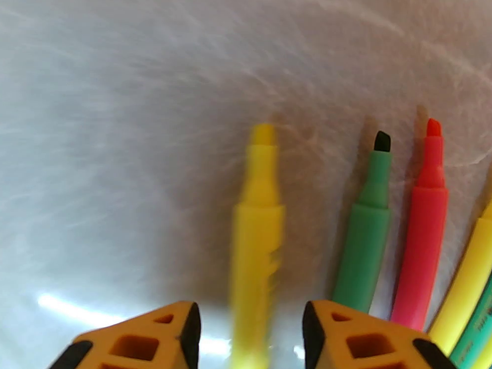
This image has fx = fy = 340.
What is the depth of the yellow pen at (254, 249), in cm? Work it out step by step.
True size ≈ 1.5 cm
Edge pixels: (232, 248), (279, 251)
Apparent size = √((279 − 232)² + (251 − 248)²) = 47 px
Distance = focal length × true size / apparent size = 340 × 1.5 / 47 = 10.9 cm
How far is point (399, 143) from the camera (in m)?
0.117
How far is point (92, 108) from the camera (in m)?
0.110
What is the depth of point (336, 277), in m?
0.115
